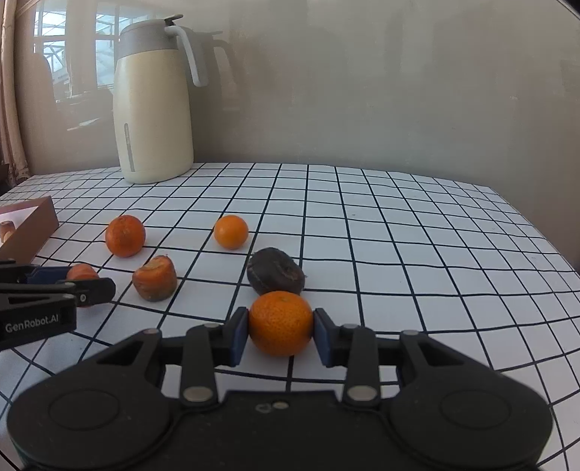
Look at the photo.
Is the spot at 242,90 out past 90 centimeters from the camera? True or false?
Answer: False
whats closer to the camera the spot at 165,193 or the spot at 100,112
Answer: spot at 165,193
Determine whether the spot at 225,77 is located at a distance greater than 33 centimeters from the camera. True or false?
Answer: True
